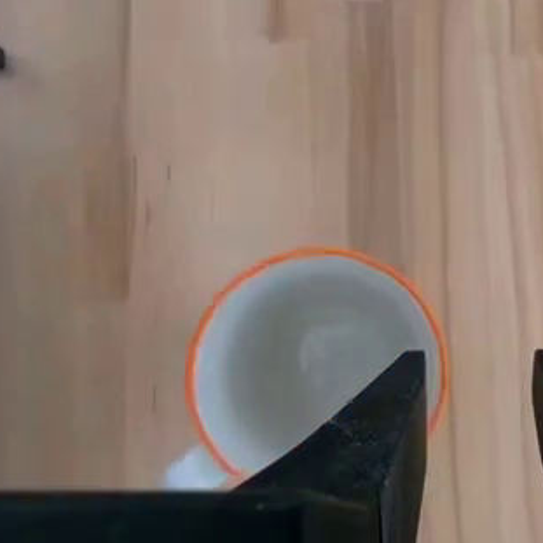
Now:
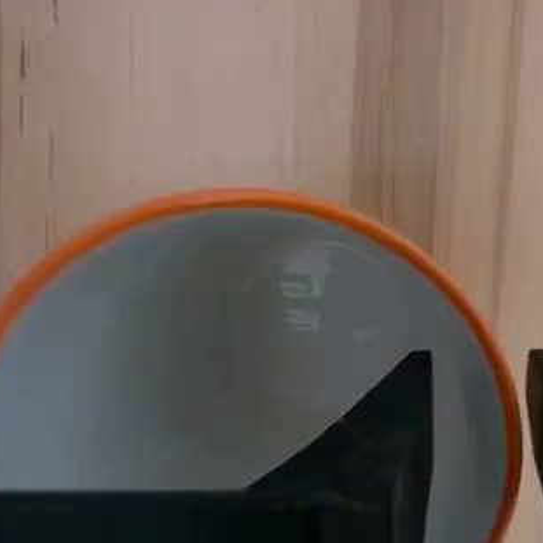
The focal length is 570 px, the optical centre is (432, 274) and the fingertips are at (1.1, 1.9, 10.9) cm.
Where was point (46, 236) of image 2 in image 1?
[156, 322]
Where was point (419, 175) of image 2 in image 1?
[391, 255]
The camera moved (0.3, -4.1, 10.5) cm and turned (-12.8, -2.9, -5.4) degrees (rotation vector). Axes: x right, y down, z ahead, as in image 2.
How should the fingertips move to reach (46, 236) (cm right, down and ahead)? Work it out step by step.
Same point in image 1: (156, 322)
Lens distortion: small
Corrected for the turn = (156, 322) rotated by (12.8, 2.9, 5.4) degrees = (191, 170)
Disparity in x = 191 - 46 = 145 px
Pixels from centre = 191 - 432 = -241 px
Depth = (focal length × move right - pixels from centre × move ahead) / disparity = (570 × 0.3 - (-241) × 10.5) / 145 = (171 - (-2530.5)) / 145 = 2701.5 / 145 = 18.6 cm
Right of the camera ≈ -12.8 cm
Down from the camera ≈ -1.2 cm
From the fingertips = (right, down, depth) - fingertips = (-12.8, -1.2, 18.6) - (1.1, 1.9, 10.9) = (-13.9, -3.1, 7.7) cm
Between the fingers? no
